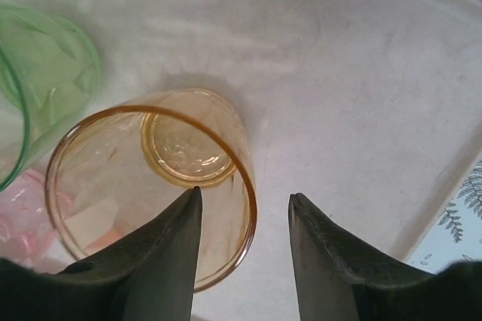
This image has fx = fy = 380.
To bring the tool in line with the tray at x=373, y=94, nudge it right.
The approach depth from the fingertips to the tray at x=373, y=94 is about 82mm.
